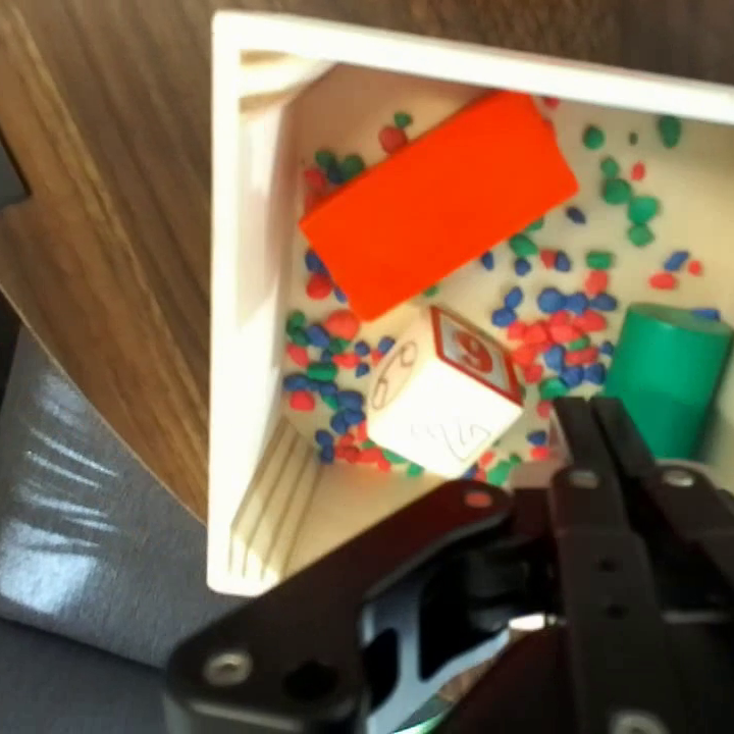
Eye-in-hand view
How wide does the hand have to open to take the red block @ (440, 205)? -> 3.1 centimeters.
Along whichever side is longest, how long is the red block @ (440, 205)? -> 6.0 centimeters.
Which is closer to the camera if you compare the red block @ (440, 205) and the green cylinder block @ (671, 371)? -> The red block.
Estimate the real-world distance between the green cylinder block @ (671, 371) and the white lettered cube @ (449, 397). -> 6.0 centimeters.
